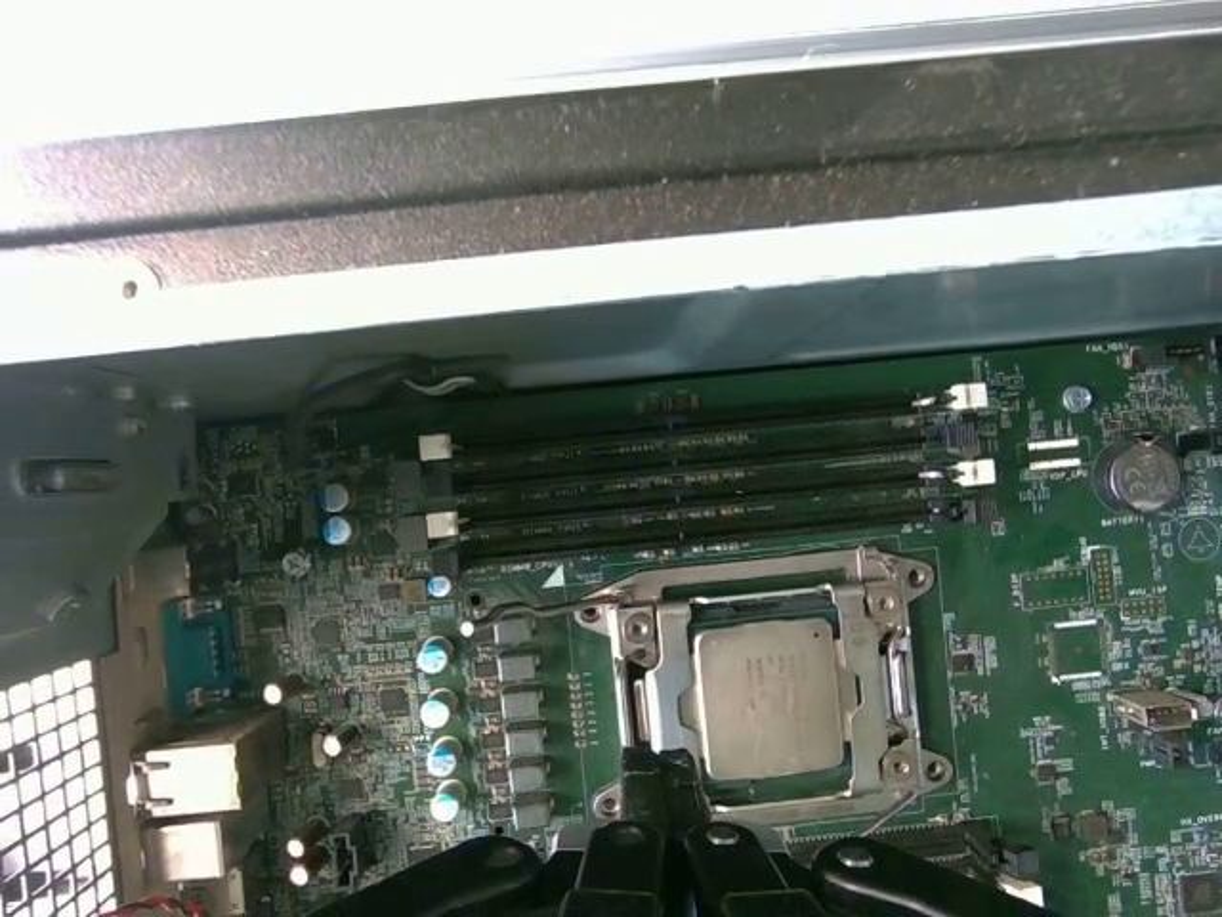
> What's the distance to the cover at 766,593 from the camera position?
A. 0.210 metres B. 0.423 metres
A. 0.210 metres
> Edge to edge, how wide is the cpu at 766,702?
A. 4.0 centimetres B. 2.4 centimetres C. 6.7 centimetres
A. 4.0 centimetres
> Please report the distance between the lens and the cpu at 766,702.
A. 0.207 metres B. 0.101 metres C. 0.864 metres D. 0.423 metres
A. 0.207 metres
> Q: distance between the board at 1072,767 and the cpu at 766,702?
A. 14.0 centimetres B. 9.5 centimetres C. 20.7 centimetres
B. 9.5 centimetres
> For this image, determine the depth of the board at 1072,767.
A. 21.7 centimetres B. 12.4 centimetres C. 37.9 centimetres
A. 21.7 centimetres
